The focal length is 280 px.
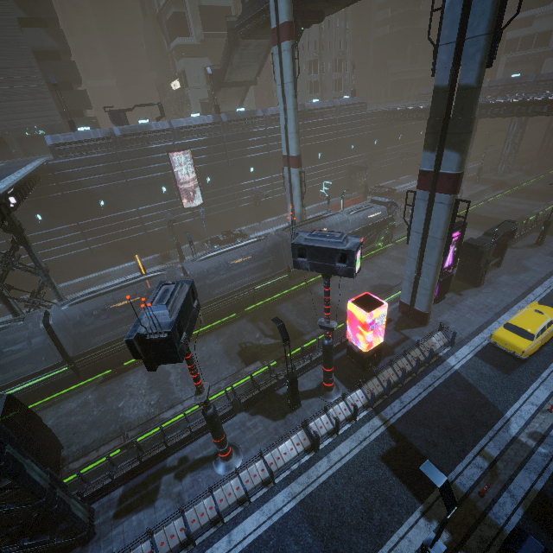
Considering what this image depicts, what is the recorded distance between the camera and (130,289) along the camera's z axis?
91.4ft

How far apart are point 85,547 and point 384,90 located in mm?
85751

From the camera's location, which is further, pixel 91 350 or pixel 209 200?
pixel 209 200

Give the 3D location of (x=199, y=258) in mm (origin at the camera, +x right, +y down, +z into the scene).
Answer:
(-5699, -1305, 20375)

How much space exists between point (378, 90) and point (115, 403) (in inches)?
3224

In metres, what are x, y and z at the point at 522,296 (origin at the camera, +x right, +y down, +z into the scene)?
(18.41, 1.52, 20.70)

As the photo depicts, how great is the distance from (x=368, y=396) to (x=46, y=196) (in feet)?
109

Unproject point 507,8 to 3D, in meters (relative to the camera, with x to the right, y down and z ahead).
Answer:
(48.98, -56.85, 58.59)

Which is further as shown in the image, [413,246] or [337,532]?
[413,246]

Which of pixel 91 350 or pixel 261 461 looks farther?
pixel 91 350

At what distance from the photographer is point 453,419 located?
1363 centimetres

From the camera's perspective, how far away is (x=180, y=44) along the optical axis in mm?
42969

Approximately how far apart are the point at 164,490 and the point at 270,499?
15.8 feet

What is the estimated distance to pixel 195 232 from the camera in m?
36.5

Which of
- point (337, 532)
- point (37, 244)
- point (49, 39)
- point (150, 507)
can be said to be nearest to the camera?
point (337, 532)

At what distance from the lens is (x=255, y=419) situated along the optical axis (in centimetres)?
1474

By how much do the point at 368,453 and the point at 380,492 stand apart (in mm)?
1520

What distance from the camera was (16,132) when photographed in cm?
3192

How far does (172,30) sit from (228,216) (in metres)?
33.9

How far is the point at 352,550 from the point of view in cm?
1005

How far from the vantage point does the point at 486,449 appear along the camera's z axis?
487 inches

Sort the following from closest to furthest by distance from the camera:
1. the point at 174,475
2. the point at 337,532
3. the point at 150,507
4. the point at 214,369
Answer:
1. the point at 337,532
2. the point at 150,507
3. the point at 174,475
4. the point at 214,369

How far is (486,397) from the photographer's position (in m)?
14.4
